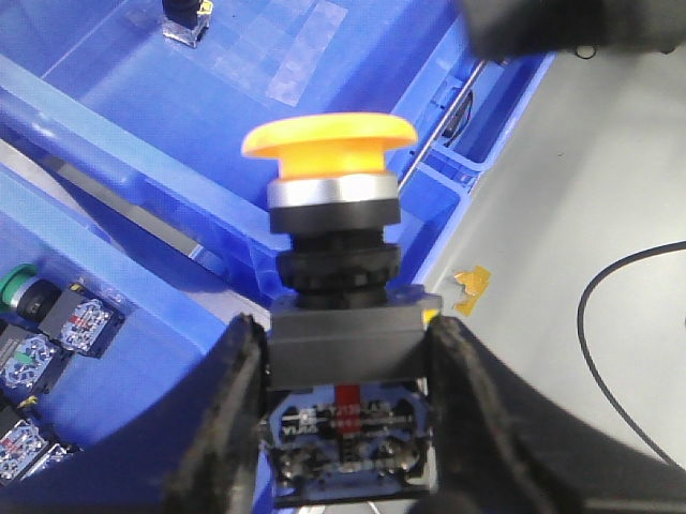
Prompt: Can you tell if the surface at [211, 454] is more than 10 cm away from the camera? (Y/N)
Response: N

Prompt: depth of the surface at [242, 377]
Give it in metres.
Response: I'd say 0.088 m.

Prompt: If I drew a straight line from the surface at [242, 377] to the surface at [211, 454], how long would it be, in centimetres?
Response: Close to 2.0 cm.

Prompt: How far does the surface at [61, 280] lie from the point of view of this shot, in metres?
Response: The camera is 0.372 m from the surface at [61, 280].

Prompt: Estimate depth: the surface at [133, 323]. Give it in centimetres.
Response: It's roughly 38.5 cm from the lens.

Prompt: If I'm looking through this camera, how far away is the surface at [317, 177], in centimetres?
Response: That's 11.0 cm.

